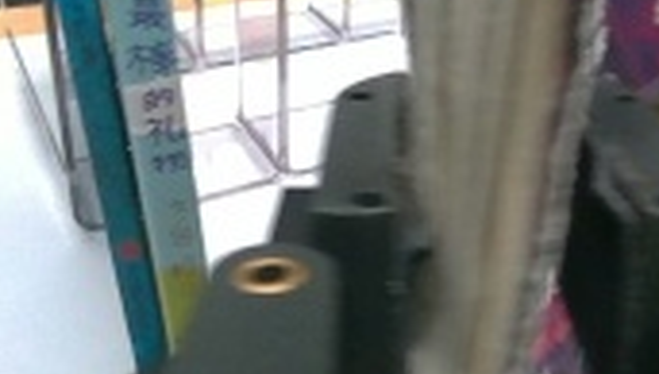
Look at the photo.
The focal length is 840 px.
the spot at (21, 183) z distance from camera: 339 millimetres
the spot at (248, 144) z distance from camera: 356 millimetres
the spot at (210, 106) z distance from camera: 383 millimetres
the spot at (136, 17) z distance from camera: 138 millimetres
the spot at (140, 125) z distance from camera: 150 millimetres
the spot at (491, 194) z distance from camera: 77 millimetres
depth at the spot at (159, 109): 149 millimetres
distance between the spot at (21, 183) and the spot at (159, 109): 210 millimetres
